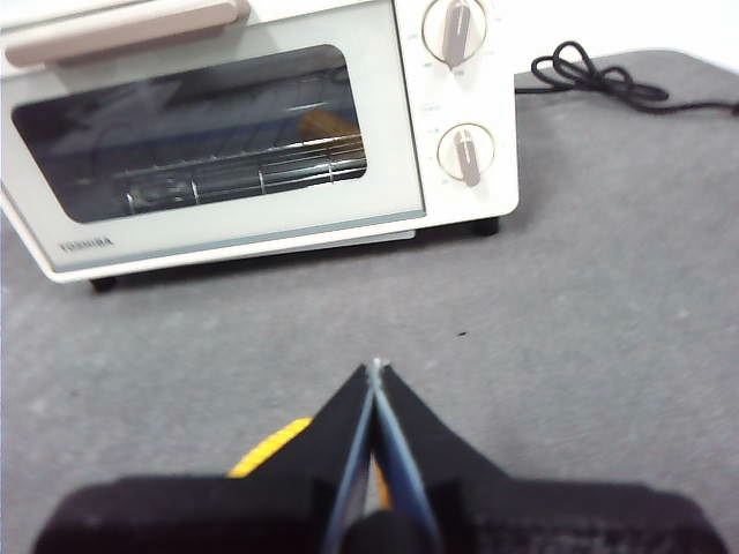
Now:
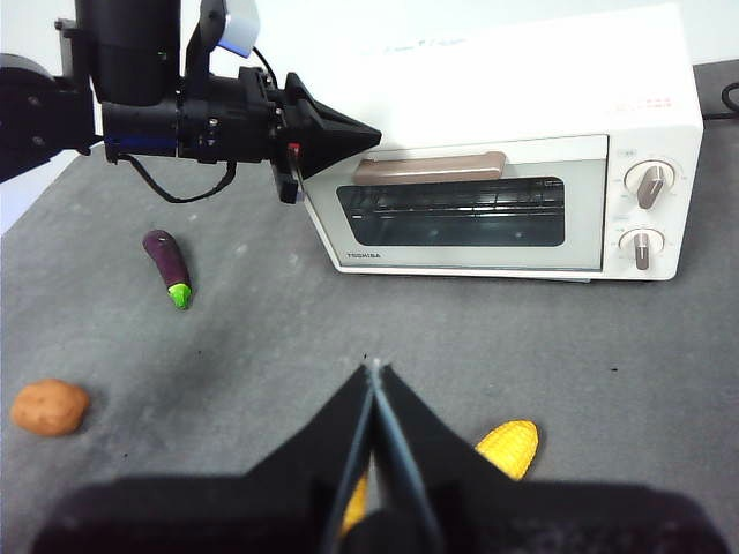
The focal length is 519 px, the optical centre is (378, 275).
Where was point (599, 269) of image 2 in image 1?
[422, 210]
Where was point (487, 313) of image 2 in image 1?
[281, 302]
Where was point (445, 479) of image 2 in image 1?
on the gripper
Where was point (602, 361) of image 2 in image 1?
[444, 328]
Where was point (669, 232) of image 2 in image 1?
[496, 126]
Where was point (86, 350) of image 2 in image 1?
out of view
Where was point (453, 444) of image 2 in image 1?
on the gripper
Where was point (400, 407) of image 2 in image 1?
on the gripper
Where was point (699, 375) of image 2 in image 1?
[579, 318]
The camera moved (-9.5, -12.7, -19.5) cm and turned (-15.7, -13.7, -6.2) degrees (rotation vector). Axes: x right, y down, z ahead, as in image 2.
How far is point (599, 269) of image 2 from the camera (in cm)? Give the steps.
In image 1: (422, 210)
Lens distortion: small
With the camera's turn undone = (422, 210) rotated by (15.7, 13.7, 6.2) degrees = (578, 61)
Parallax in y = 61 - 269 = -208 px
Pixels from centre = 61 - 275 = -214 px
Depth = (focal length * move down - pixels from centre * move ahead) / parallax = (519 * (-12.7) - (-214) * (-19.5)) / (-208) = (-6591.3 - 4173) / (-208) = -10764.3 / (-208) = 51.8 cm
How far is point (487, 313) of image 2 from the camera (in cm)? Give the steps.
In image 1: (281, 302)
Lens distortion: small
With the camera's turn undone = (281, 302) rotated by (15.7, 13.7, 6.2) degrees = (411, 154)
Parallax in y = 154 - 313 = -159 px
Pixels from centre = 154 - 275 = -121 px
Depth = (focal length * move down - pixels from centre * move ahead) / parallax = (519 * (-12.7) - (-121) * (-19.5)) / (-159) = (-6591.3 - 2359.5) / (-159) = -8950.8 / (-159) = 56.3 cm
